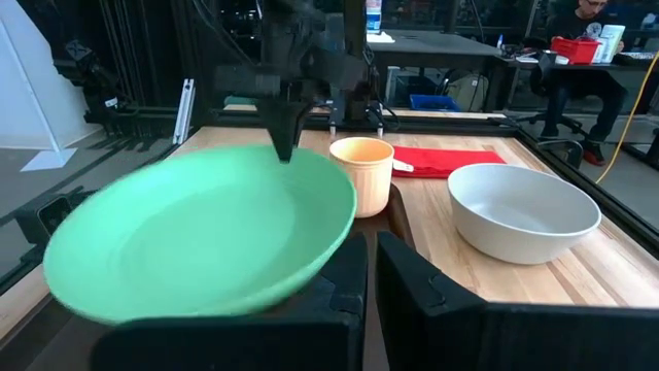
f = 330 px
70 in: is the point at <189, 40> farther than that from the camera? No
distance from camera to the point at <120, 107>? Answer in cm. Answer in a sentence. From the lens, the point at <120, 107> is about 79.7 cm away.
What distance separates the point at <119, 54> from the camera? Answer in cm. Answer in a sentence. The estimated depth of the point at <119, 54> from the camera is 238.7 cm.
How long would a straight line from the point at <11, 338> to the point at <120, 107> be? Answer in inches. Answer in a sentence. The straight-line distance between the point at <11, 338> and the point at <120, 107> is 26.2 in.
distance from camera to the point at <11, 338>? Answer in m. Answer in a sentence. From the lens, the point at <11, 338> is about 0.269 m away.
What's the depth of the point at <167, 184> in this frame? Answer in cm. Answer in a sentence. The range from the camera to the point at <167, 184> is 35.0 cm.
